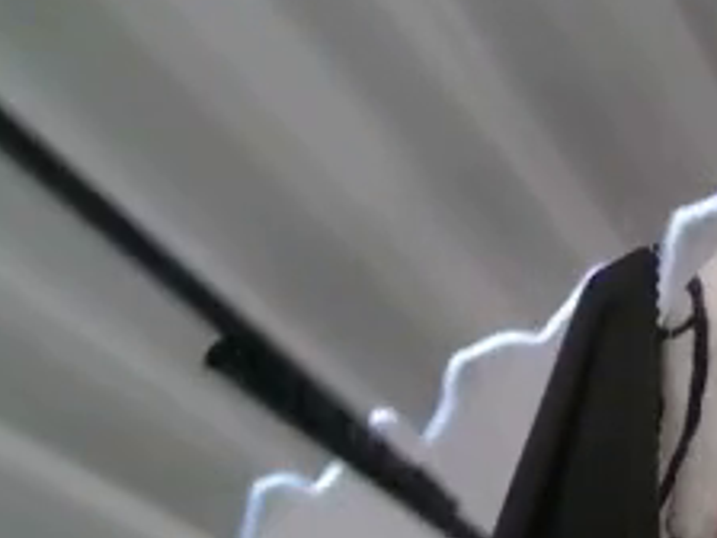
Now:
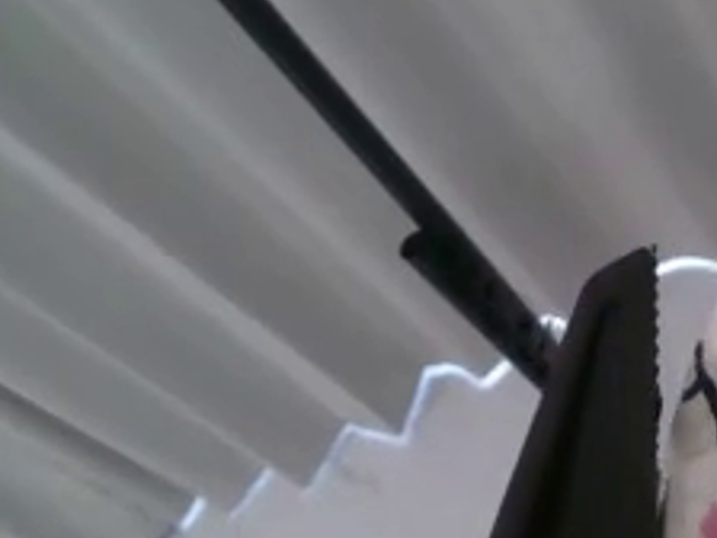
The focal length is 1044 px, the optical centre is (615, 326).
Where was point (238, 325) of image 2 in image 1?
[43, 468]
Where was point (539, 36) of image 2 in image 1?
[326, 136]
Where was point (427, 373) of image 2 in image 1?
[256, 487]
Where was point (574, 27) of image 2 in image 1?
[360, 122]
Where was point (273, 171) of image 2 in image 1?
[63, 302]
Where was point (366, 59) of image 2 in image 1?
[149, 177]
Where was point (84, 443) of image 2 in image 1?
out of view
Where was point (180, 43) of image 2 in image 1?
out of view
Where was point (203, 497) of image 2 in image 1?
out of view
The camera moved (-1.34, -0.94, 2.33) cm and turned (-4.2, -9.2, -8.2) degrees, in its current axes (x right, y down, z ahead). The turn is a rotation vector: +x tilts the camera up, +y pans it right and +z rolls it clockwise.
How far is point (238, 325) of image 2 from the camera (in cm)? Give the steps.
In image 1: (43, 468)
Lens distortion: small
With the camera's turn undone = (43, 468) rotated by (4.2, 9.2, 8.2) degrees = (239, 318)
Disparity in y = 318 - 325 = -7 px, too small to triangulate
Estimated depth: about 148.2 cm
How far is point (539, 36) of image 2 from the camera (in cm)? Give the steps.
In image 1: (326, 136)
Lens distortion: small
With the camera's turn undone = (326, 136) rotated by (4.2, 9.2, 8.2) degrees = (531, 35)
Disparity in x = 531 - 539 = -8 px, too small to triangulate
Estimated depth: about 126.8 cm
